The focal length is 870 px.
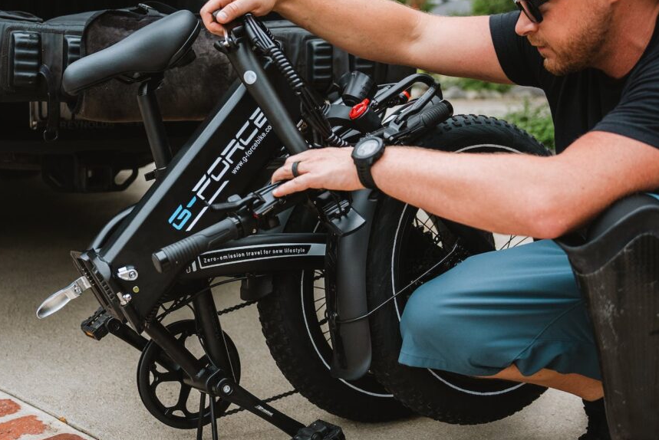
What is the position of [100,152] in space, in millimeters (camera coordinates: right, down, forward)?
(-952, -279, 3621)

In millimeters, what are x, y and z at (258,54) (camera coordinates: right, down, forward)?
(-185, -433, 2281)

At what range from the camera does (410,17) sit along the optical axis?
2.59 meters

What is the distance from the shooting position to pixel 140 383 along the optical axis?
7.93ft

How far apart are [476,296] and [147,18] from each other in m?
1.53

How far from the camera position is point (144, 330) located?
2301 mm

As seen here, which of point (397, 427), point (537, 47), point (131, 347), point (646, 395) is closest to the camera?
point (646, 395)

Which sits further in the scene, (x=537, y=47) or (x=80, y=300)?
(x=80, y=300)

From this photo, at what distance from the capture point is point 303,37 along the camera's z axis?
3118 mm

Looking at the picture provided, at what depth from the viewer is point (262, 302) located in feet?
8.08

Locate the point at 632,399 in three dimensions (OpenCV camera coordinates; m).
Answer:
(0.65, 0.38, 1.86)

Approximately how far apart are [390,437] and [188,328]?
0.67 m

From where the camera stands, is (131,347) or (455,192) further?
(131,347)

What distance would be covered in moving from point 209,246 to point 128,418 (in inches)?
34.0

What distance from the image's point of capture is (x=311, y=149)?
222 centimetres

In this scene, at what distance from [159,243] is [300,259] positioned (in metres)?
0.39

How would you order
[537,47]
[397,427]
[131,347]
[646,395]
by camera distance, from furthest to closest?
[131,347], [397,427], [537,47], [646,395]

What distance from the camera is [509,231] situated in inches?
75.5

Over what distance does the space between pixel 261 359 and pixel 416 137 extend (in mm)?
1102

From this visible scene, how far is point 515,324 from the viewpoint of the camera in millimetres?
2059

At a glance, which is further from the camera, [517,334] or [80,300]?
[80,300]

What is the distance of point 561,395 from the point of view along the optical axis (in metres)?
2.87

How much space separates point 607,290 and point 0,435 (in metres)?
1.69
